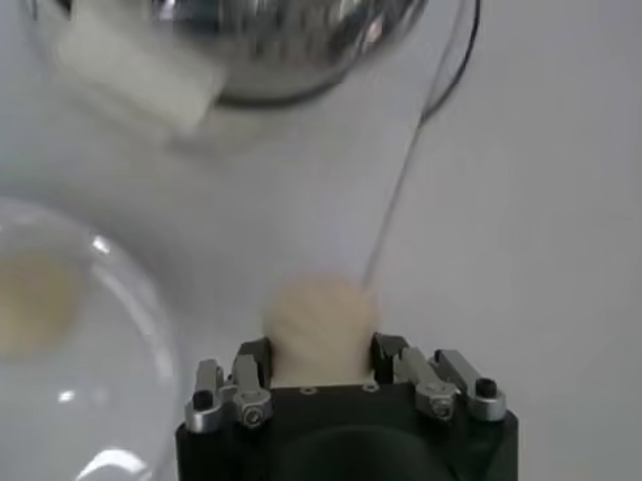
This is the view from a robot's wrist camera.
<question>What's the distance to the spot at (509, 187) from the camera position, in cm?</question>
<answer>76 cm</answer>
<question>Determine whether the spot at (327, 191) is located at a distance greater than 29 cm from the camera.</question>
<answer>yes</answer>
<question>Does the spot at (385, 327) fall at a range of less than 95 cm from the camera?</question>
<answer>yes</answer>
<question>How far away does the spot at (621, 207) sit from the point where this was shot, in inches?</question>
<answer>36 in</answer>
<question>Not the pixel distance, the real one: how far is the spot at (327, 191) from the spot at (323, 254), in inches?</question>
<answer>3 in</answer>
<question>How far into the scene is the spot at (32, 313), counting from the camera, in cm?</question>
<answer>36 cm</answer>
